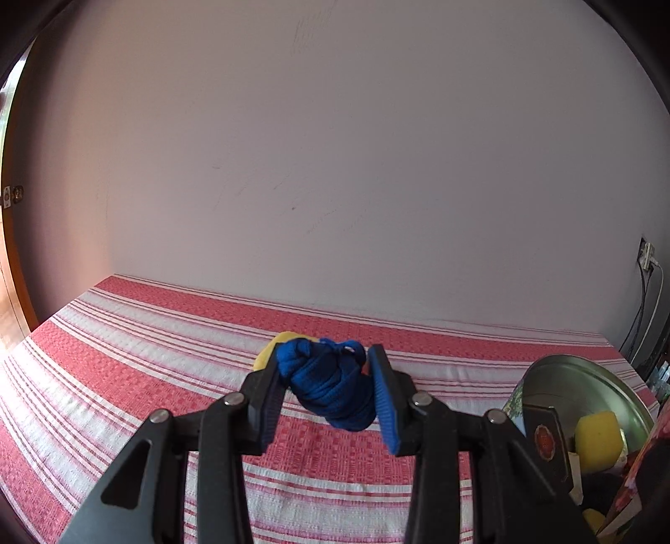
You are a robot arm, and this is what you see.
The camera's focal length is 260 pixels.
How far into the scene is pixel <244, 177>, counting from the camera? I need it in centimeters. approx. 32.2 centimeters
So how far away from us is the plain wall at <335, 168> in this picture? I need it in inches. approx. 12.4 inches
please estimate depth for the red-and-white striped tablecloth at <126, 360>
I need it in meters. approx. 0.223 meters
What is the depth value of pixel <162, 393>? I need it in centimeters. approx. 20.0 centimeters
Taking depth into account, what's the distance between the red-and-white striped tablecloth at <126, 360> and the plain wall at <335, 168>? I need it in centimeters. approx. 35.6 centimeters
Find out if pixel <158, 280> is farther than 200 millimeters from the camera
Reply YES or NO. YES
